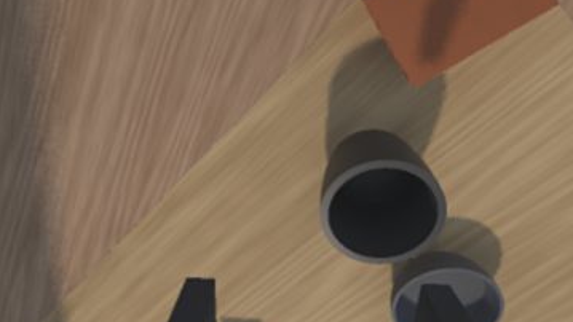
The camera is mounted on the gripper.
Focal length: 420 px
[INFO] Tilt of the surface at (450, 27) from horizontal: 0°
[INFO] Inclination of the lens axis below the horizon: 63°
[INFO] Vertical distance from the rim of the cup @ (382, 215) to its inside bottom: 4.0 centimeters
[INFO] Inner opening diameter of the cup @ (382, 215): 4.7 centimeters
